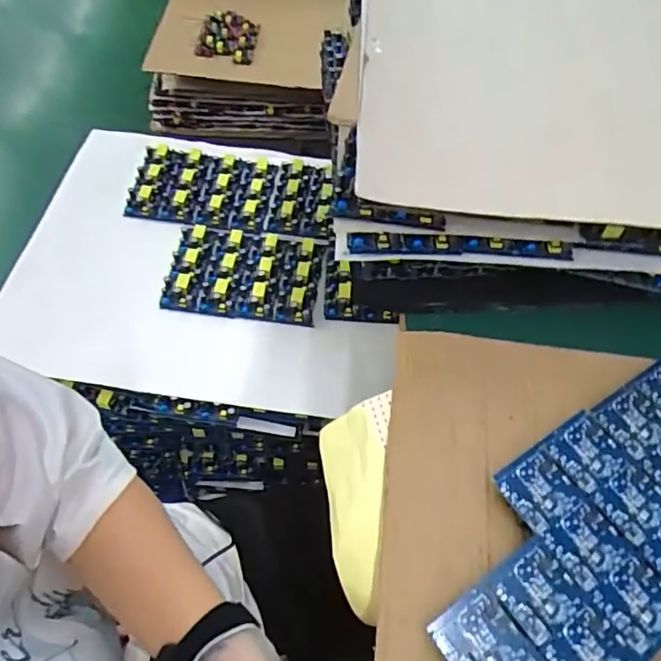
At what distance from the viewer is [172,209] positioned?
2.571ft

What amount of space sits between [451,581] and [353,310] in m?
0.383

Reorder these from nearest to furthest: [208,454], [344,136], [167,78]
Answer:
[344,136], [208,454], [167,78]

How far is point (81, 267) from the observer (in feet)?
2.440

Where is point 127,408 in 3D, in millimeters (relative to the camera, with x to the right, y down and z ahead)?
(-242, 92, 671)

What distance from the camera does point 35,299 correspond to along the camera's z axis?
2.421ft

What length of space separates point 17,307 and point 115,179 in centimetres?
22.3

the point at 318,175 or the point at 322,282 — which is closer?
the point at 322,282

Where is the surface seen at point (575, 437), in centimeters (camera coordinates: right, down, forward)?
(17.9, 7.8, 41.3)

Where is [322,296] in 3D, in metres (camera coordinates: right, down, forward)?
(-0.010, -0.043, 0.716)

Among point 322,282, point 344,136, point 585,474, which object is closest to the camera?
point 585,474

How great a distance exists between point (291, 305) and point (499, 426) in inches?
13.44

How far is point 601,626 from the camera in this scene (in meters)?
0.345

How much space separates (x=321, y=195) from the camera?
80.7cm

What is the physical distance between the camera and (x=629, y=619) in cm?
34.8

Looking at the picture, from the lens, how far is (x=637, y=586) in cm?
36.0

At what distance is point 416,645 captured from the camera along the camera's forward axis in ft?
1.145

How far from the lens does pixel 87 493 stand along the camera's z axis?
37.0 centimetres

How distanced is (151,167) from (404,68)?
0.442 metres

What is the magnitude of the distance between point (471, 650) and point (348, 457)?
0.156m

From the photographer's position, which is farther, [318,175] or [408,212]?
[318,175]

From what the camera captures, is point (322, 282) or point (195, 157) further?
point (195, 157)

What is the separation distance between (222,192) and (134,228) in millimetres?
131
